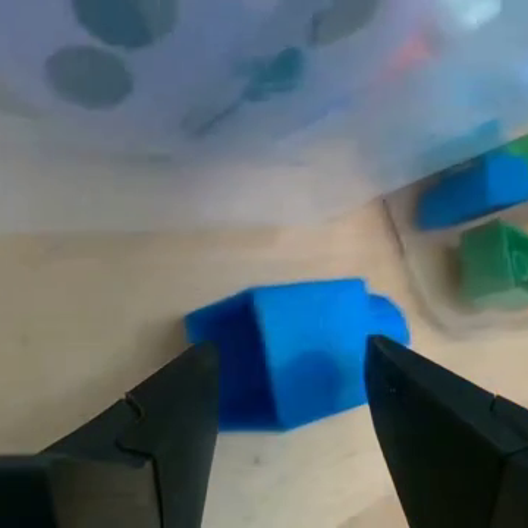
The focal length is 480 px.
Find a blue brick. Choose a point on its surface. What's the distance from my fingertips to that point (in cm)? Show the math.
Where the fingertips would meet: at (289, 352), depth: about 11.0 cm
Blue brick: at (289, 357), depth: about 9.8 cm
Ahead = object depth - fingertip depth = 9.8 - 11.0 = -1.2 cm
Right of the fingertips: about -0.1 cm
Down from the fingertips: about -0.1 cm
Total distance = sqrt(ahead^2 + right^2 + down^2) = sqrt((-1.2)^2 + (-0.1)^2 + (-0.1)^2) = 1.2 cm
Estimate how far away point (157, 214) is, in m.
0.126
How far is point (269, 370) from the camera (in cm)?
9.5
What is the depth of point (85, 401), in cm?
10.4
